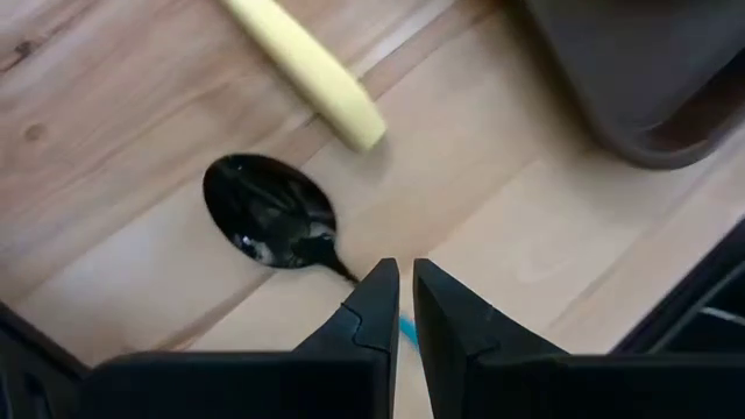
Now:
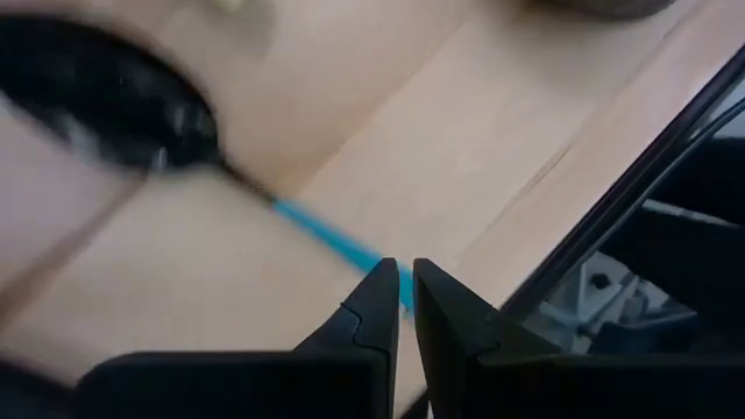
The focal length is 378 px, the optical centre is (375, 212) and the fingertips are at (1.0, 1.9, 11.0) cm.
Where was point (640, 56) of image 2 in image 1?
[677, 195]
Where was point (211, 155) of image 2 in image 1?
[327, 258]
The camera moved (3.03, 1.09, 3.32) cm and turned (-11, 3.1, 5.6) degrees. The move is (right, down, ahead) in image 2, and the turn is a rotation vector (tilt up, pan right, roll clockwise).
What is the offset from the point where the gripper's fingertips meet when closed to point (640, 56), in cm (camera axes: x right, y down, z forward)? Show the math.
Match in image 1: (677, 195)
Lens distortion: small
Corrected for the turn = (677, 195) rotated by (11, -3.1, -5.6) degrees = (648, 94)
Parallax in y = 94 - 56 = 38 px
Pixels from centre = 94 - 212 = -118 px
Depth = (focal length × move down - pixels from centre × move ahead) / parallax = (378 × 1.09 - (-118) × 3.32) / 38 = (412.02 - (-391.76)) / 38 = 803.78 / 38 = 21.2 cm
Right of the camera ≈ 15.1 cm
Down from the camera ≈ -8.9 cm
From the fingertips = (right, down, depth) - fingertips = (15.1, -8.9, 21.2) - (1.0, 1.9, 11.0) = (14.1, -10.8, 10.2) cm
Between the fingers? no
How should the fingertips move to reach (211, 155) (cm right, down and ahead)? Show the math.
Match in image 1: (327, 258)
Lens distortion: small
Corrected for the turn = (327, 258) rotated by (11, -3.1, -5.6) degrees = (308, 191)
Parallax in x = 308 - 211 = 97 px
Pixels from centre = 308 - 375 = -67 px
Depth = (focal length × move right - pixels from centre × move ahead) / parallax = (378 × 3.03 - (-67) × 3.32) / 97 = (1145.34 - (-222.44)) / 97 = 1367.78 / 97 = 14.1 cm
Right of the camera = (x - centre x) × depth / focal length = (211 - 375) × 14.1 / 378 = -6.1 cm
Down from the camera = (y - centre y) × depth / focal length = (155 - 212) × 14.1 / 378 = -2.1 cm
From the fingertips = (right, down, depth) - fingertips = (-6.1, -2.1, 14.1) - (1.0, 1.9, 11.0) = (-7.1, -4.0, 3.1) cm
Between the fingers? no
